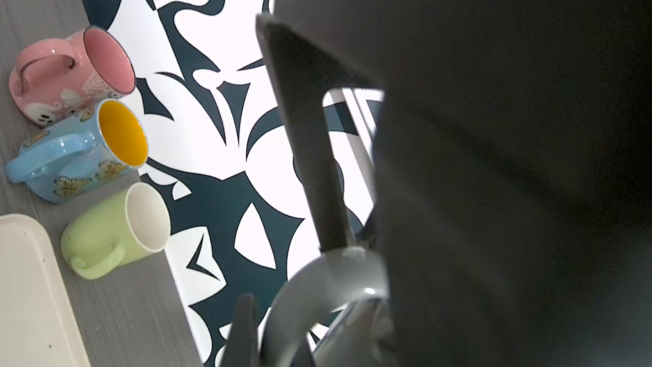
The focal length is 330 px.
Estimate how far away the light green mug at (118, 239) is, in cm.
36.4
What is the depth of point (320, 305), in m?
0.077
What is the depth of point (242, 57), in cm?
62.1
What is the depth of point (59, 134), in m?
0.368
